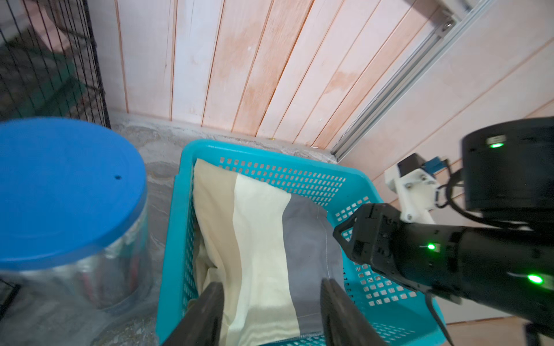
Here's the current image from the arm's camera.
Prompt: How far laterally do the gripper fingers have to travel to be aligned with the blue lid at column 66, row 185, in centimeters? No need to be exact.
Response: left 9

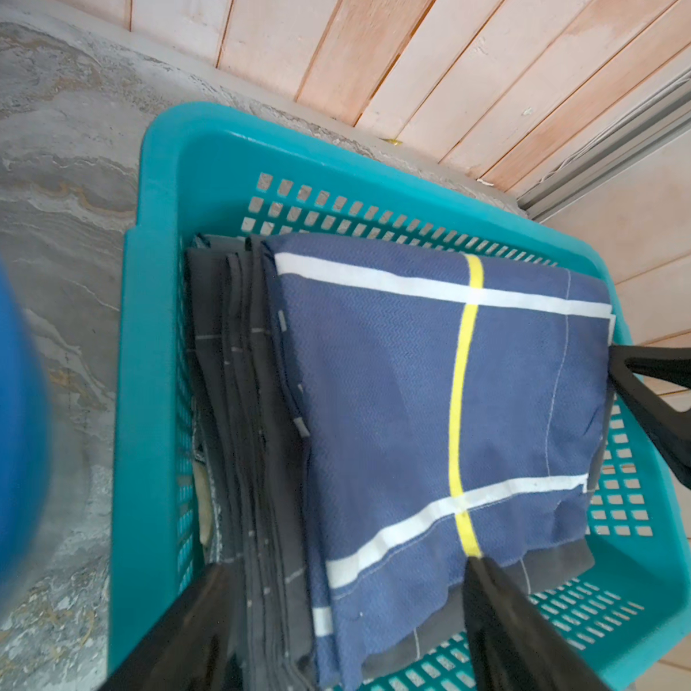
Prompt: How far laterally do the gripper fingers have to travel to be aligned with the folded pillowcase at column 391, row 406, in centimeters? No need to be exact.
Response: right 2

